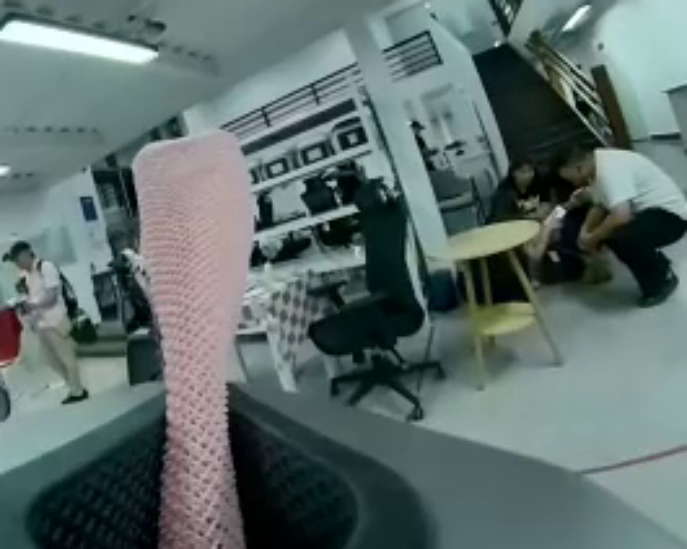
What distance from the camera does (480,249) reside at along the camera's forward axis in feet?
6.37

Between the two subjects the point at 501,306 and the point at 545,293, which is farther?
the point at 545,293

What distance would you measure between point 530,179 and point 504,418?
191.9 cm

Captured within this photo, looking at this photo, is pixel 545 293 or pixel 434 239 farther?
pixel 434 239

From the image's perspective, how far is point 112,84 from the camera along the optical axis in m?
2.90

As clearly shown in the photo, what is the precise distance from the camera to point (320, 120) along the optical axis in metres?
3.05

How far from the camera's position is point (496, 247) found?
6.240 ft

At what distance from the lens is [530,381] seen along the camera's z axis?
6.642ft

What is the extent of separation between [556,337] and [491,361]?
401 millimetres

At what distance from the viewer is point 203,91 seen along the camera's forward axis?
12.551 feet

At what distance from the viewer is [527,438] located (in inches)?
64.94

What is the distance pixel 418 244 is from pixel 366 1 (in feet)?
7.03

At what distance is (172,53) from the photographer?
9.235 ft

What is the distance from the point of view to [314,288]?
2.49 meters

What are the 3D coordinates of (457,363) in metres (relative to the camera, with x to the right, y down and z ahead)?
(0.674, 0.526, 2.442)

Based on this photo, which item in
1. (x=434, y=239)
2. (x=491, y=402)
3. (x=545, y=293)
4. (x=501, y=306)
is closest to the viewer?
(x=491, y=402)

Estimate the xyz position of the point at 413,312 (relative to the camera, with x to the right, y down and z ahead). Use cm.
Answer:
(35.2, 19.0, 209.3)

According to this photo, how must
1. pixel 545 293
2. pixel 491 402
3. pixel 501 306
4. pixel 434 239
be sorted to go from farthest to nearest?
pixel 434 239 > pixel 545 293 > pixel 501 306 > pixel 491 402

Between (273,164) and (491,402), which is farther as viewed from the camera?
(273,164)

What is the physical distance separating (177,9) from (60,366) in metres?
3.31

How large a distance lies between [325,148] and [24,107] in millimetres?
2806

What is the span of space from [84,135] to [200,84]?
1553mm

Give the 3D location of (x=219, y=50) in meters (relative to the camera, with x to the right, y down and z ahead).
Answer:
(-1.093, -2.137, 3.202)
